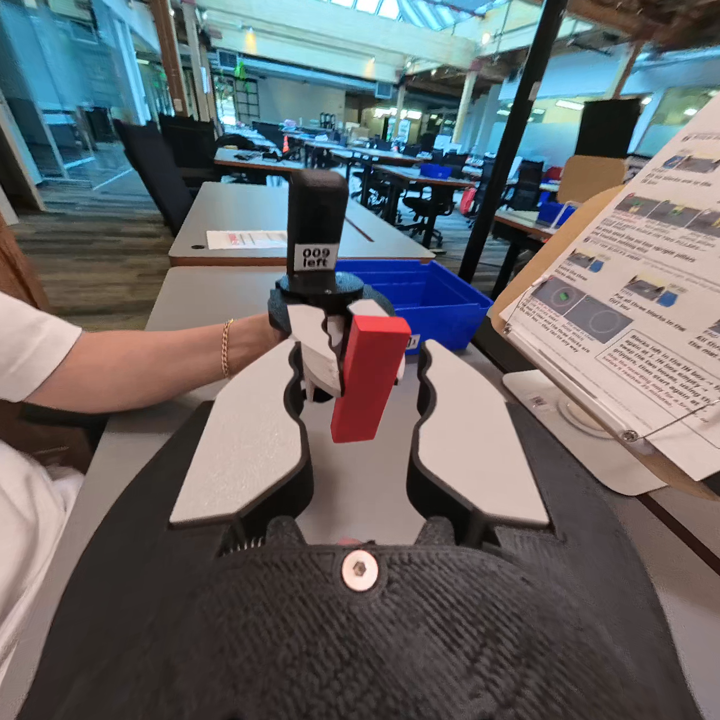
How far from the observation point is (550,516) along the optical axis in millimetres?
62

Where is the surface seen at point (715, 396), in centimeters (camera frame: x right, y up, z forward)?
(31.2, -3.2, 26.5)

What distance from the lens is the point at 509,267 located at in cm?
246.2

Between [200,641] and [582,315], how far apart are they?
0.46 m

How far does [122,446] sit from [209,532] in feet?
1.20

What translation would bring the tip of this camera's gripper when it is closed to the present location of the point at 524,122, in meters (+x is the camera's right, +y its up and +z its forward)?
(0.414, 0.589, 0.614)

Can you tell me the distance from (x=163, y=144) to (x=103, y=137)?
17.964ft

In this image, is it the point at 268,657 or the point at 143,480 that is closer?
the point at 268,657

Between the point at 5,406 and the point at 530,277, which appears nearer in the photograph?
the point at 530,277

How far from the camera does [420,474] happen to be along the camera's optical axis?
0.234 ft

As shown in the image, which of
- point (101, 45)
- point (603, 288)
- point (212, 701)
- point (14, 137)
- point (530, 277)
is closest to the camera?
point (212, 701)

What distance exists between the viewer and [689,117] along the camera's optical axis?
4790 millimetres

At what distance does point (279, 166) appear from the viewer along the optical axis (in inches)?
101.57

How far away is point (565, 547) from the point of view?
0.186ft

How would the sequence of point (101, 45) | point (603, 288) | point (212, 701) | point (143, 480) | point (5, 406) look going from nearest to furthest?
point (212, 701), point (143, 480), point (603, 288), point (5, 406), point (101, 45)

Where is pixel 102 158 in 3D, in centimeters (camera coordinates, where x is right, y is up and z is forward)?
(-393.0, 308.2, 461.9)

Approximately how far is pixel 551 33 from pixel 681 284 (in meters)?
0.73

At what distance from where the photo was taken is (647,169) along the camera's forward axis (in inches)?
14.51

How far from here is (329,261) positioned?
27.8 centimetres

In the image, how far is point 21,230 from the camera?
276.8 centimetres

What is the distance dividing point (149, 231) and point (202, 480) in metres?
3.97

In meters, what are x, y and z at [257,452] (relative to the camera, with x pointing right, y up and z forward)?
(-0.025, -0.023, 0.075)

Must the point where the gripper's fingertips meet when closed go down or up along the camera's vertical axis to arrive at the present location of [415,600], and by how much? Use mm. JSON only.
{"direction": "down", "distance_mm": 44}

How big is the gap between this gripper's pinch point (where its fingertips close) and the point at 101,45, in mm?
7070

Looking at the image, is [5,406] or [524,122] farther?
[524,122]

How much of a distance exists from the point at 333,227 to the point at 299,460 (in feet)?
0.73

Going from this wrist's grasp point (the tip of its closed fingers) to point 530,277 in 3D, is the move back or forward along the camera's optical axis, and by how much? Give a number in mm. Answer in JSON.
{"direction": "forward", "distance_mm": 306}
